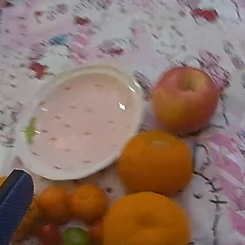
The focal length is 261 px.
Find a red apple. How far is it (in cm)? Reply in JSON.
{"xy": [184, 98], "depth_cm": 29.3}
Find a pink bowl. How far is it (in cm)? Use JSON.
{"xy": [83, 121], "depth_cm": 38.3}
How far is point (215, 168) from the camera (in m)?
0.280
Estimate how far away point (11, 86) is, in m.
0.466
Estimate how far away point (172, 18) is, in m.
0.469
